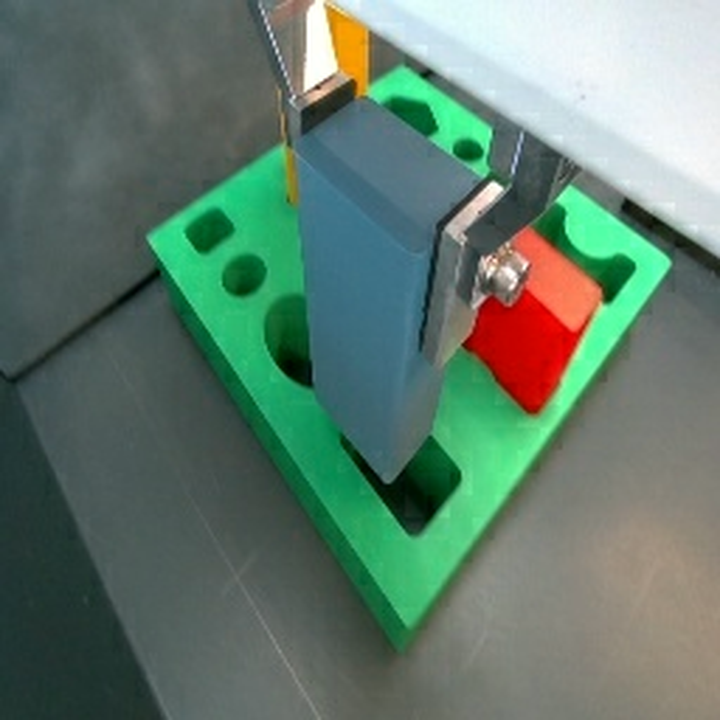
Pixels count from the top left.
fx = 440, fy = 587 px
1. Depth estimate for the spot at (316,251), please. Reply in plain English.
151mm.
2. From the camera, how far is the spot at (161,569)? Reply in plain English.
The depth is 235mm.
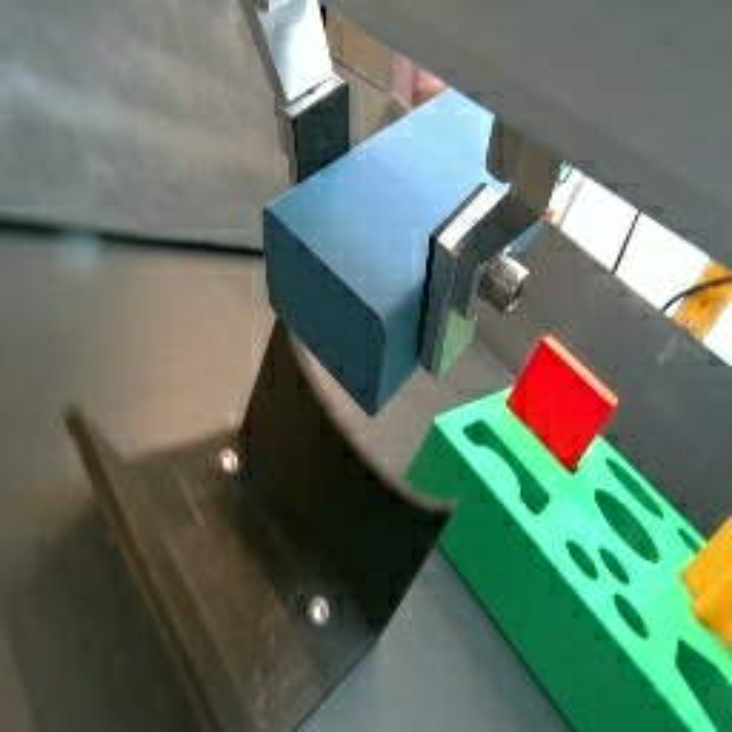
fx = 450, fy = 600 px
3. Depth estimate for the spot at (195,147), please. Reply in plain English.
399mm.
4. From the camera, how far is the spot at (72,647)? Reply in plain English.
The depth is 159mm.
